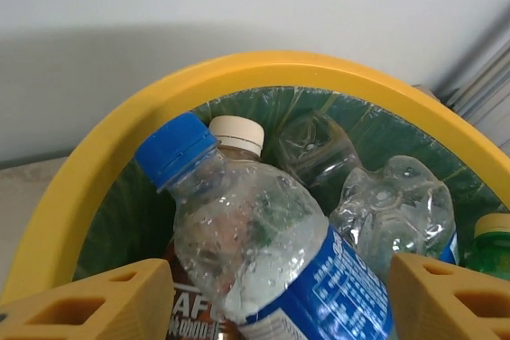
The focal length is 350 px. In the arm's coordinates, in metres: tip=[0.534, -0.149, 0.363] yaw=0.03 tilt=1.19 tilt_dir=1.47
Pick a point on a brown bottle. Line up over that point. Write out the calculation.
Brown bottle: at (200, 336)
Going straight down, the gripper lands at: (245, 308)
Error right in the image ≈ -0.010 m
Error up in the image ≈ -0.003 m
Image right, in the arm's axes = (cos(yaw), sin(yaw)) = (cos(0.03), sin(0.03)) = (1.000, 0.030)
Image up, in the arm's axes = (-sin(yaw), cos(yaw)) = (-0.030, 1.000)
Move = error right × image right + error up × image up = -0.010 × (1.000, 0.030) + (-0.003) × (-0.030, 1.000) = (-0.010, -0.003) m
Goal = tip + move = (0.534, -0.149) + (-0.010, -0.003) = (0.524, -0.152) m
Length of the move = √((-0.010)² + (-0.003)²) = 0.010 m
Lined up already (within 0.02 m)? 0.010 < 0.02, so yes
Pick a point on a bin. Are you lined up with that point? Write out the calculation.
Bin: at (100, 217)
Going straight down, the gripper lands at: (245, 308)
Error right in the image ≈ -0.059 m
Error up in the image ≈ 0.036 m
Image right, in the arm's axes = (cos(yaw), sin(yaw)) = (cos(0.03), sin(0.03)) = (1.000, 0.030)
Image up, in the arm's axes = (-sin(yaw), cos(yaw)) = (-0.030, 1.000)
Move = error right × image right + error up × image up = -0.059 × (1.000, 0.030) + 0.036 × (-0.030, 1.000) = (-0.060, 0.034) m
Goal = tip + move = (0.534, -0.149) + (-0.060, 0.034) = (0.474, -0.115) m
Length of the move = √((-0.060)² + 0.034²) = 0.069 m
Lined up (within 0.02 m)? 0.069 ≥ 0.02, so no
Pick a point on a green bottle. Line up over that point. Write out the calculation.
Green bottle: at (504, 252)
Going straight down, the gripper lands at: (245, 308)
Error right in the image ≈ 0.144 m
Error up in the image ≈ 0.044 m
Image right, in the arm's axes = (cos(yaw), sin(yaw)) = (cos(0.03), sin(0.03)) = (1.000, 0.030)
Image up, in the arm's axes = (-sin(yaw), cos(yaw)) = (-0.030, 1.000)
Move = error right × image right + error up × image up = 0.144 × (1.000, 0.030) + 0.044 × (-0.030, 1.000) = (0.143, 0.048) m
Goal = tip + move = (0.534, -0.149) + (0.143, 0.048) = (0.677, -0.101) m
Length of the move = √(0.143² + 0.048²) = 0.151 m
Lined up already (within 0.02 m)? 0.151 ≥ 0.02, so no
